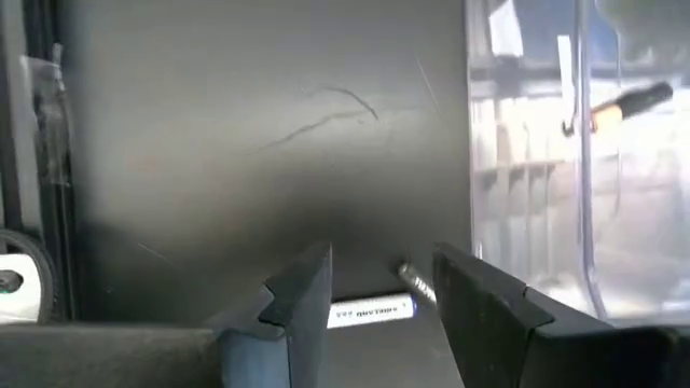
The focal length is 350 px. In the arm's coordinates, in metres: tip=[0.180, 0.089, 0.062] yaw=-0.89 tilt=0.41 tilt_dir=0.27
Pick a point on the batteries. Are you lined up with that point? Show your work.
Batteries: pixel (371, 313)
Going straight down, the gripper lands at: (346, 239)
Gap right in the image ≈ 0.012 m
Gap up in the image ≈ -0.037 m
Image right, in the arm's axes = (cos(yaw), sin(yaw)) = (cos(-0.89), sin(-0.89)) = (0.629, -0.777)
Image up, in the arm's axes = (-sin(yaw), cos(yaw)) = (0.777, 0.629)
Move = gap right × image right + gap up × image up = 0.012 × (0.629, -0.777) + (-0.037) × (0.777, 0.629) = (-0.021, -0.033) m
Goal = tip + move = (0.180, 0.089) + (-0.021, -0.033) = (0.159, 0.056) m
Distance to move = √((-0.021)² + (-0.033)²) = 0.039 m
Lined up (within 0.02 m)? 0.039 ≥ 0.02, so no
